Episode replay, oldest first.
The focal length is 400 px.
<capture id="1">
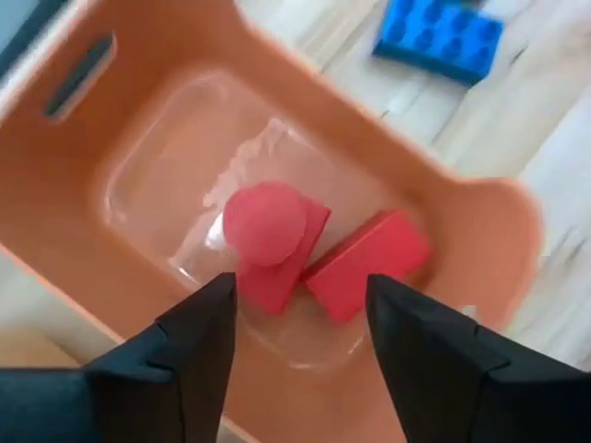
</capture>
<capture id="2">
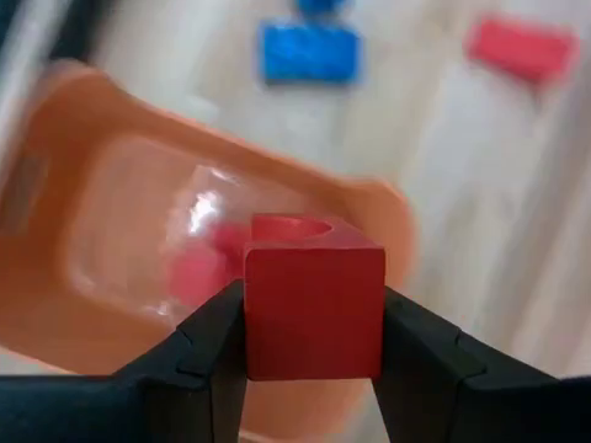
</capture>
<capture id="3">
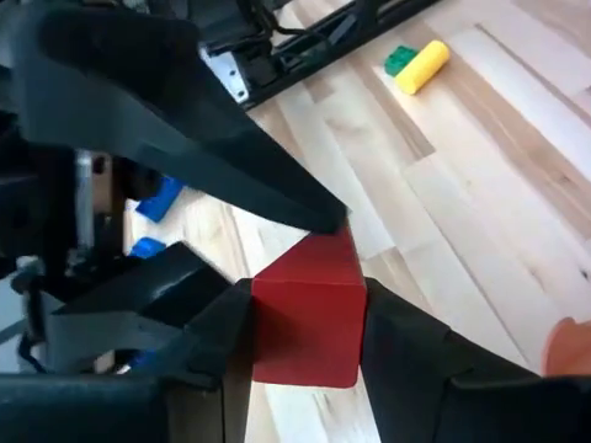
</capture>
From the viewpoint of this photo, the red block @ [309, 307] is 3.5 in away.
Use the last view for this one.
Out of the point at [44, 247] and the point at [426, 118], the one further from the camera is the point at [426, 118].
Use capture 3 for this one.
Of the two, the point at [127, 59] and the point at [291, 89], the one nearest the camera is the point at [127, 59].
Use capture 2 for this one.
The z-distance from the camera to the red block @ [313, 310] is 3.3 in.
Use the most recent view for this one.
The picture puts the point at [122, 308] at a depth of 4.8 in.
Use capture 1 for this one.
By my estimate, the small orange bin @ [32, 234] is 6.2 in from the camera.
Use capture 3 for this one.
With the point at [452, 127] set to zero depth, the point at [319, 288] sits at -14.2 in.
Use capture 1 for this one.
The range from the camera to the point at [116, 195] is 8.7 in.
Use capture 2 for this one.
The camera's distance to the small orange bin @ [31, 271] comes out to 8.5 in.
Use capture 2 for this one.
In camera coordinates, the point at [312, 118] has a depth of 10.7 in.
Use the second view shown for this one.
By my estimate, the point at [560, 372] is 11.8 in from the camera.
